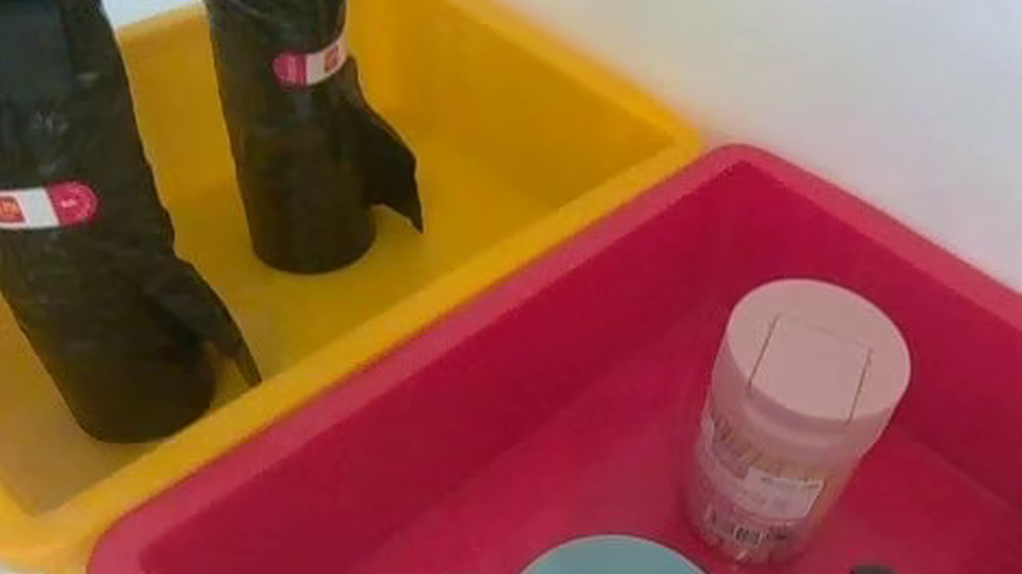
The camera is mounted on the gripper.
Q: From the image, estimate how long the pink-lidded jar really is.
A: 8.6 cm
Q: need width of the pink-lidded jar
A: 4.4 cm
Q: i need the depth for the yellow bin near <533, 140>
A: 34.3 cm
Q: What's the camera depth reading for the pink-lidded jar?
A: 21.7 cm
